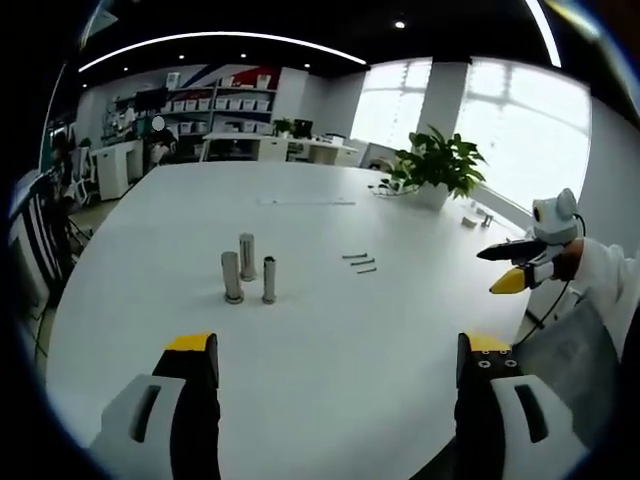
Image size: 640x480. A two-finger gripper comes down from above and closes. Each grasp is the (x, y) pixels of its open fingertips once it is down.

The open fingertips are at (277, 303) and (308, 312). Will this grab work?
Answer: No

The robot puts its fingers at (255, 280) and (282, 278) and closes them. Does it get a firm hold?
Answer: Yes

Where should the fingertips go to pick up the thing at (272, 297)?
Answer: [[256, 266], [283, 294]]

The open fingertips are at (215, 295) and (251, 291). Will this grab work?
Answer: No

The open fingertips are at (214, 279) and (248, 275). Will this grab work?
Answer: Yes

